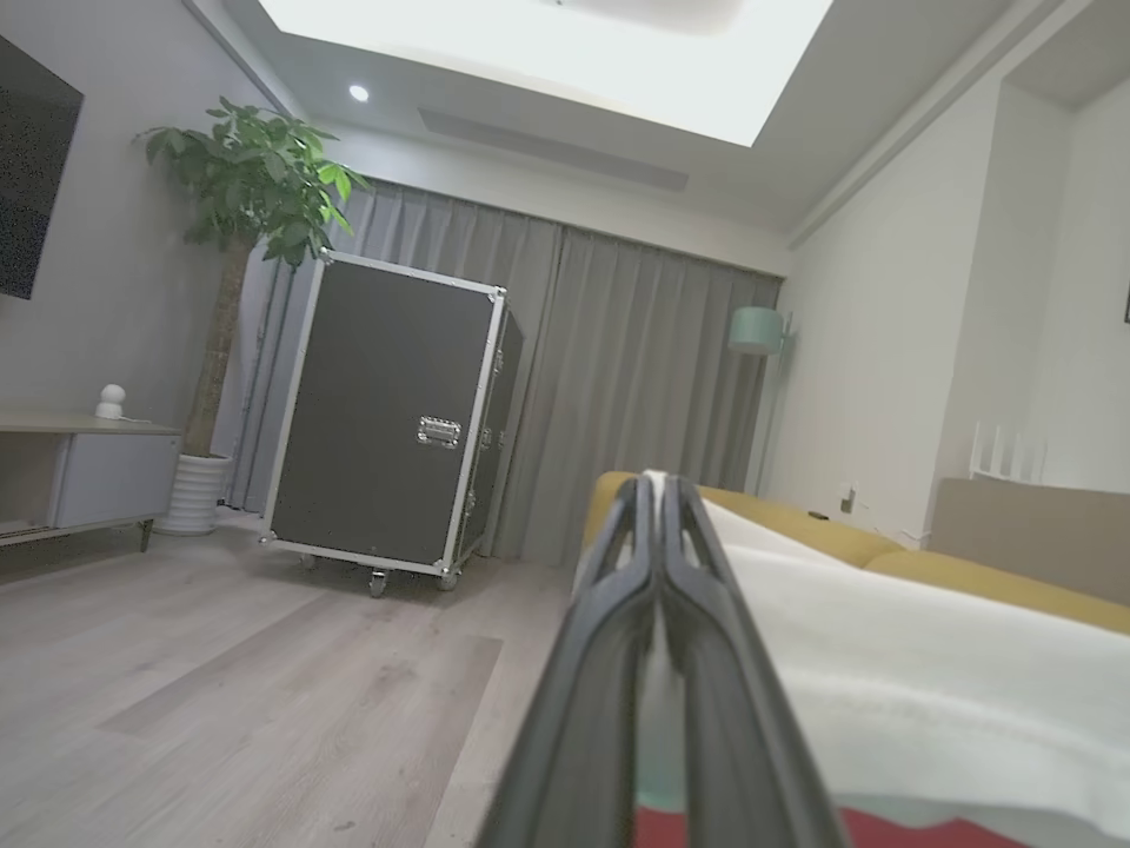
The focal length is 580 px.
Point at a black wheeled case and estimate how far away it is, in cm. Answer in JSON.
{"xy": [392, 437], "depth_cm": 222.4}
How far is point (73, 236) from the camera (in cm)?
192.9
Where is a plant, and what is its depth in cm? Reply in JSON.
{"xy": [251, 189], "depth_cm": 240.4}
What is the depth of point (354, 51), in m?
2.631
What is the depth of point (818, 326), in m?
2.895
